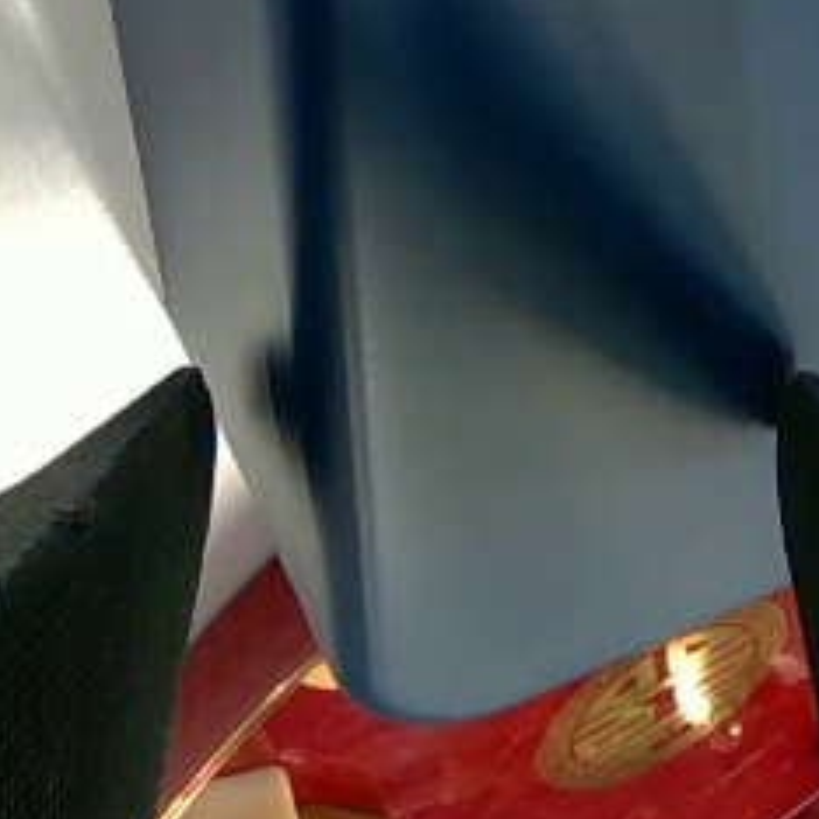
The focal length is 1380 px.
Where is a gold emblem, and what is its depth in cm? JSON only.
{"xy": [652, 705], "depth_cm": 33.3}
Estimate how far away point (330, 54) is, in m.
0.094
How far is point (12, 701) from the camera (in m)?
0.084
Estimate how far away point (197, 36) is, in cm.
11.3
